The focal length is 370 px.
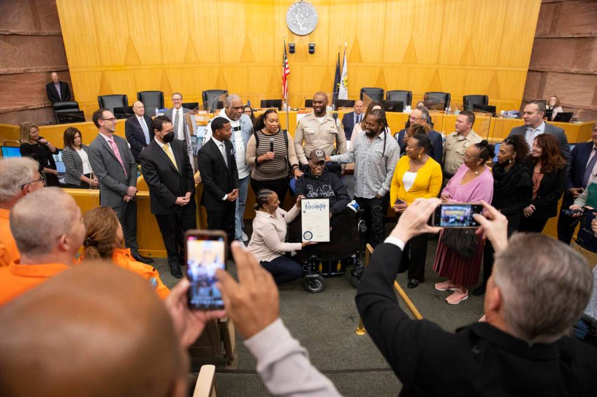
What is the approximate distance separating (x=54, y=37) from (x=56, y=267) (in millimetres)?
10697

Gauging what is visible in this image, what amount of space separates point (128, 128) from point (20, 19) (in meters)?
5.66

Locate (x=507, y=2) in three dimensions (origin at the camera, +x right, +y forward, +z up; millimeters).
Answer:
(5836, 10250, 5487)

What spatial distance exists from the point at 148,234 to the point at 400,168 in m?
3.08

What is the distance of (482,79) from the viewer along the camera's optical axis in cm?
1107

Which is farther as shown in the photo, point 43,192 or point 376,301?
point 43,192

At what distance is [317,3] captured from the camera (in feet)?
37.0

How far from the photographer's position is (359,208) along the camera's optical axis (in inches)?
159

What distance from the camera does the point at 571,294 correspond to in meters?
0.94

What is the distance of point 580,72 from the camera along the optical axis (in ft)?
30.9

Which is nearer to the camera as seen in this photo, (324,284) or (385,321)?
(385,321)

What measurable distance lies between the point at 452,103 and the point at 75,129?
8151 millimetres

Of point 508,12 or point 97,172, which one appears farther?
point 508,12

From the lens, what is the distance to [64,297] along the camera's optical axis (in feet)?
1.68

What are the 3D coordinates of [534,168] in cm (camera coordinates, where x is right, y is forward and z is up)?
(250, 387, 32)

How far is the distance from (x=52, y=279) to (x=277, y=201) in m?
2.93

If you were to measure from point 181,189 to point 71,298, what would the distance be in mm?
3565

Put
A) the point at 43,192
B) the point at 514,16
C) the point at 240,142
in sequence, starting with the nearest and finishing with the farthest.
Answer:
the point at 43,192 < the point at 240,142 < the point at 514,16

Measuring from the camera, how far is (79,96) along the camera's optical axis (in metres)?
10.0

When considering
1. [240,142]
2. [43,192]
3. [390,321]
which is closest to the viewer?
[390,321]

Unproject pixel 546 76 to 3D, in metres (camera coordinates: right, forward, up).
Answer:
(7.03, 10.38, 3.47)

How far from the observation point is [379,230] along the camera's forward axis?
4.20 m

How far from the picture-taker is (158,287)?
6.98ft
